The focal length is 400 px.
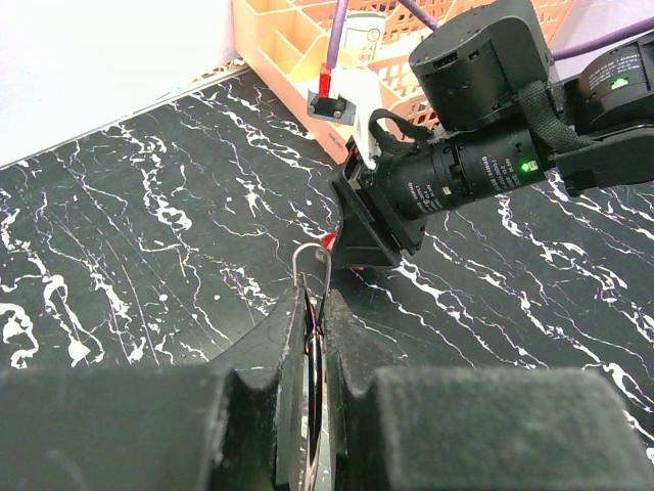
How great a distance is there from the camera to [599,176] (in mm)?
229

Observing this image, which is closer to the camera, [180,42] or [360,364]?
[360,364]

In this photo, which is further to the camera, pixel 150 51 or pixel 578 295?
pixel 150 51

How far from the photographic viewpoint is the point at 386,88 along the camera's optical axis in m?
0.463

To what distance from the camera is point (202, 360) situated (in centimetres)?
34.0

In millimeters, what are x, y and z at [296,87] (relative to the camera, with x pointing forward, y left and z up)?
(527, 30, 212)

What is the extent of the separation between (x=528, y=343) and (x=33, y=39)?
1.975 ft

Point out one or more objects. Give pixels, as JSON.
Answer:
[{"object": "keyring", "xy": [298, 268]}]

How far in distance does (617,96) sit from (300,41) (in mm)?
458

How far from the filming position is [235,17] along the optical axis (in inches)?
23.50

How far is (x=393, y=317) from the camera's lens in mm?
385

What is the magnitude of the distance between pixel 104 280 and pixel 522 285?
42.2 cm

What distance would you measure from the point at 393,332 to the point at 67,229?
341mm

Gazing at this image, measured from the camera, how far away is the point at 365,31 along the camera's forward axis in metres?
0.499

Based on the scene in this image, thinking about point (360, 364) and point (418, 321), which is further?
point (418, 321)

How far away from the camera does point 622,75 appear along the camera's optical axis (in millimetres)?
219

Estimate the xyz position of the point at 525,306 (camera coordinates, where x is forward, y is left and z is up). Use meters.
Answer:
(0.410, -0.212, -0.060)

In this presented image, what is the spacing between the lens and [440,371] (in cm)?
3.4
